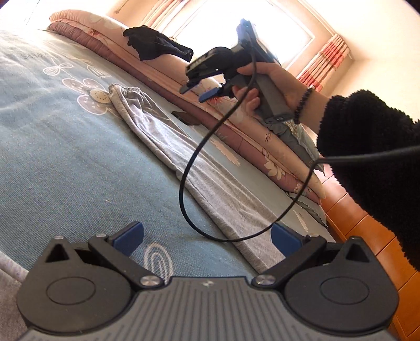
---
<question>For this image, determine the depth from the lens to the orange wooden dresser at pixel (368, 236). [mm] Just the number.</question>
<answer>776</answer>
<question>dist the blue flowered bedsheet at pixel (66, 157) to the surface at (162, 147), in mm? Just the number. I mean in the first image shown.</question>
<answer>168</answer>
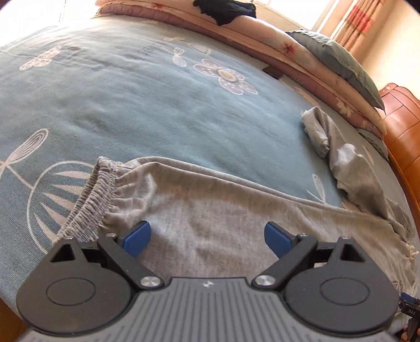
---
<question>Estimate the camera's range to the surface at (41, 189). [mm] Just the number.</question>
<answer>138</answer>
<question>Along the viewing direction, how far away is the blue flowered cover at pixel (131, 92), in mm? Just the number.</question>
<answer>267</answer>
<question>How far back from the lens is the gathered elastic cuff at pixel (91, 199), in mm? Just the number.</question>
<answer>124</answer>
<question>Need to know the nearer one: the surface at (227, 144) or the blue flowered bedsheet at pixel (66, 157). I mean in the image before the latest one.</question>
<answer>blue flowered bedsheet at pixel (66, 157)</answer>
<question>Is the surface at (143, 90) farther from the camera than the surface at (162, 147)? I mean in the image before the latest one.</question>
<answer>Yes.</answer>
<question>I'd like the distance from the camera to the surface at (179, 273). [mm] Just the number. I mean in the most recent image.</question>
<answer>145</answer>
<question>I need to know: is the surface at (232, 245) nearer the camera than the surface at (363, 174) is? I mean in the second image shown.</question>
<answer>Yes.</answer>
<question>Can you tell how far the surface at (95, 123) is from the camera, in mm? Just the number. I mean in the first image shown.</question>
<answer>241</answer>
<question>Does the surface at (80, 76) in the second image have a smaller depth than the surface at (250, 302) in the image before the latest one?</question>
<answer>No.</answer>
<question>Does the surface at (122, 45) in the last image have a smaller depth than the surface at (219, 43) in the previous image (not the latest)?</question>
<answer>Yes.</answer>
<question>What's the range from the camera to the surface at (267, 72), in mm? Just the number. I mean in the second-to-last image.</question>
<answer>246</answer>
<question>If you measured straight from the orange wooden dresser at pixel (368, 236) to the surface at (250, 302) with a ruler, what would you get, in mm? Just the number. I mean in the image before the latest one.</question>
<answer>1174</answer>
